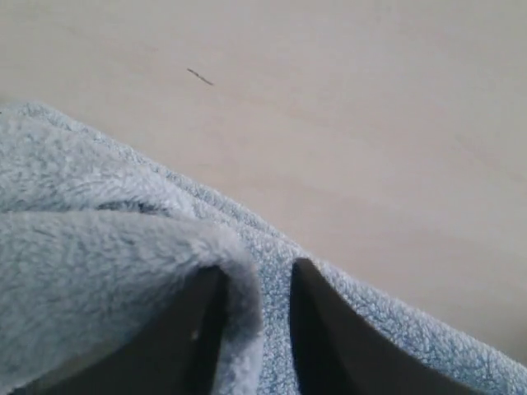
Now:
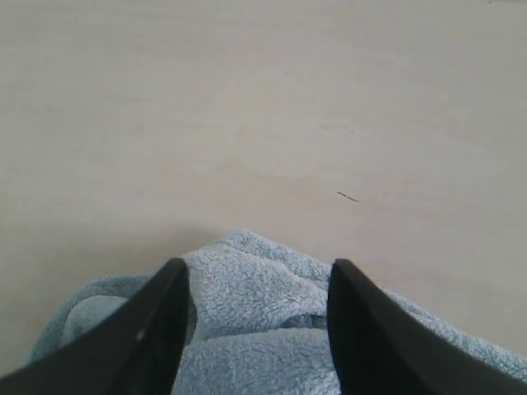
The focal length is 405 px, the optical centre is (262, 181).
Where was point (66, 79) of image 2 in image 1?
out of view
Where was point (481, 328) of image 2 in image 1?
[323, 253]
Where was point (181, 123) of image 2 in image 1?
out of view
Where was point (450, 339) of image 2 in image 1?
[284, 264]
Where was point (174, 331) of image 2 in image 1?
on the gripper
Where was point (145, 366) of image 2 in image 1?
on the gripper
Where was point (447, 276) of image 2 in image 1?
[296, 189]
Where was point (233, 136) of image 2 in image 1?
out of view
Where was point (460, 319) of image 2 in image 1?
[301, 241]
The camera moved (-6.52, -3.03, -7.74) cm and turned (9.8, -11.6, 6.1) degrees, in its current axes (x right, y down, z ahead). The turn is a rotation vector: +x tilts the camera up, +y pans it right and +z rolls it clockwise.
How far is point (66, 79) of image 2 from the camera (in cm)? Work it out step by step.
Match in image 1: out of view, so can't triangulate
Estimated depth: about 40.6 cm
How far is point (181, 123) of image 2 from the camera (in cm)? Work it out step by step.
Match in image 1: out of view, so can't triangulate
Estimated depth: about 37.0 cm
